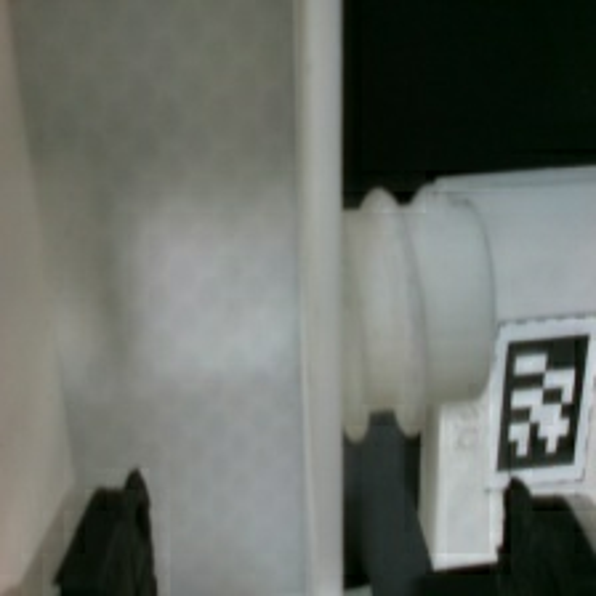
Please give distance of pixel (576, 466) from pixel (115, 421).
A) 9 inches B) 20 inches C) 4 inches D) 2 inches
C) 4 inches
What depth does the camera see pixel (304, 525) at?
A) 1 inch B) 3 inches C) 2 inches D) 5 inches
D) 5 inches
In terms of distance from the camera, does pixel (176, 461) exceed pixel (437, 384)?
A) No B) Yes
B) Yes
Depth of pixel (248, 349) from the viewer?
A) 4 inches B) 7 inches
A) 4 inches
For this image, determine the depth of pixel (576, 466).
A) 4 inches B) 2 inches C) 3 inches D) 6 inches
A) 4 inches
